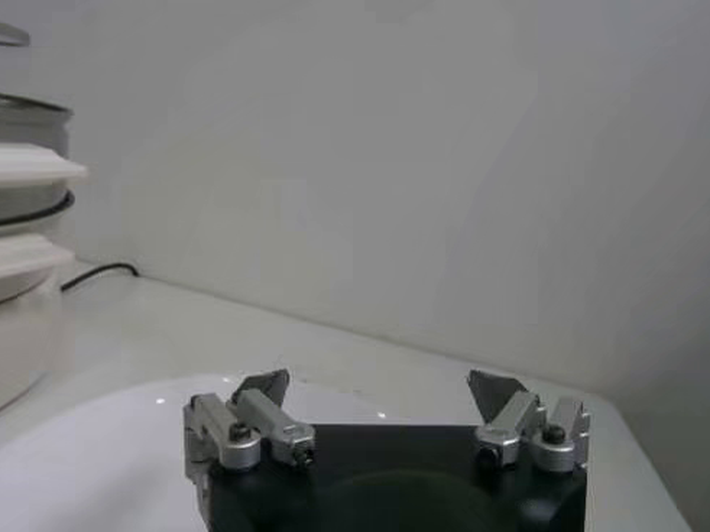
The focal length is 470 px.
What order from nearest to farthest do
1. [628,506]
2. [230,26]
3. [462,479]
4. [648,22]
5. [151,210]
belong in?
1. [462,479]
2. [628,506]
3. [648,22]
4. [230,26]
5. [151,210]

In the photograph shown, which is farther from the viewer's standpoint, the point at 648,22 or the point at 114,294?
the point at 114,294

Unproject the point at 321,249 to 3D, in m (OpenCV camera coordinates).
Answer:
(-0.042, -0.021, 0.599)

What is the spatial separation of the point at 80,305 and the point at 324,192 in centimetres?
31.4

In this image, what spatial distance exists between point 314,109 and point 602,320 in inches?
16.45

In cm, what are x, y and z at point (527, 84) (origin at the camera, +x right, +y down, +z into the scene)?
(18.4, -19.4, 50.5)

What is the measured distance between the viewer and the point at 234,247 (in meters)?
0.623

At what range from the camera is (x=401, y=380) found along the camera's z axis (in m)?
0.515

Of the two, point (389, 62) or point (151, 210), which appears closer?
point (389, 62)

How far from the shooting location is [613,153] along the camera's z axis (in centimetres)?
50.2

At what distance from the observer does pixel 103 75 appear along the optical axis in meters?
0.609

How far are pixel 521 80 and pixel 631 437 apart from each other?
0.393m

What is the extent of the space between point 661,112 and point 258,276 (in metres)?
0.498

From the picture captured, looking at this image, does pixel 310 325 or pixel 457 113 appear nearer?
pixel 457 113

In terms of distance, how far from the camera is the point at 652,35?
470mm

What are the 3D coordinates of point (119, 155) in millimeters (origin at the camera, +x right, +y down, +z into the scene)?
(-314, -147, 629)

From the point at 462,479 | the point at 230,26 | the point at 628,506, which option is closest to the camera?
the point at 462,479

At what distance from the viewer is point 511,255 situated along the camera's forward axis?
1.806 ft

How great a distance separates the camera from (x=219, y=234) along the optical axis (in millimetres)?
624

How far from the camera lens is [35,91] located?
25.02 inches

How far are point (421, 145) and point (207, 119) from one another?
10.60 inches

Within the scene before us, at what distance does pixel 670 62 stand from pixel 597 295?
25.1 cm

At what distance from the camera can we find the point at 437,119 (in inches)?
20.97
